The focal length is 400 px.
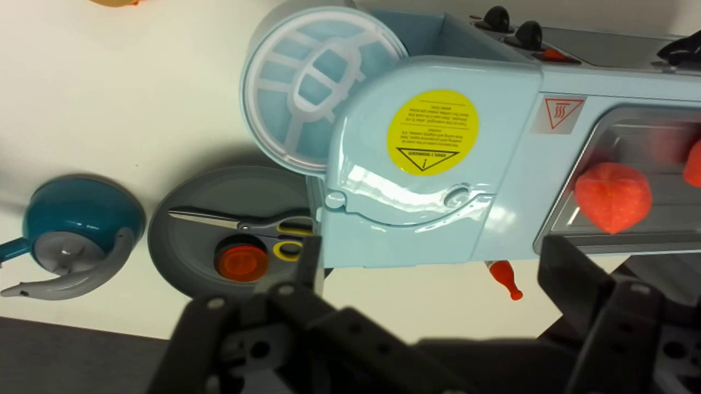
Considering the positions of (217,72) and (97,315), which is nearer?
(217,72)

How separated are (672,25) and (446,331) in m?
0.611

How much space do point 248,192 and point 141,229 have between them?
0.474 feet

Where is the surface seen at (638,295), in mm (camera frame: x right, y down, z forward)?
(80, 27, 112)

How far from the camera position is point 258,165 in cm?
48.2

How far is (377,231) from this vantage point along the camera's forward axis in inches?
12.64

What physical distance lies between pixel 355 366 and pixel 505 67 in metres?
0.232

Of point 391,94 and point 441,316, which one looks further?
point 441,316

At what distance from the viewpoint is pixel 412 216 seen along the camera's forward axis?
1.041 ft

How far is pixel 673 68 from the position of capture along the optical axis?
11.94 inches

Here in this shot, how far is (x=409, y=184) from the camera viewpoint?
0.978 ft

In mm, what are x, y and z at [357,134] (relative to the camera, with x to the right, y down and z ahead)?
(4, -43, 268)

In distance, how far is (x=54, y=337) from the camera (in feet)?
3.594

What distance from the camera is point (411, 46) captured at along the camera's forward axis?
397 mm

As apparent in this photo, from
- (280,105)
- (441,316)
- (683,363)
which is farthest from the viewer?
(441,316)

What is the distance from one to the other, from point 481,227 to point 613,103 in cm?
13.3

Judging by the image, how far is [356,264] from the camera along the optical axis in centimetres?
34.0

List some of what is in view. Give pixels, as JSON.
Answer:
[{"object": "orange plushie", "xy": [694, 163]}]
